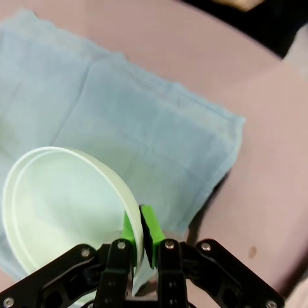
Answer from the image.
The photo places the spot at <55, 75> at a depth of 27.6 cm.
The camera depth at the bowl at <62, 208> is 16.9 cm.
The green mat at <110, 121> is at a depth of 27.2 cm.
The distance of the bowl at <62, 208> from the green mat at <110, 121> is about 13.3 cm.
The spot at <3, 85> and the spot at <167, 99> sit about 24.4 cm from each other.
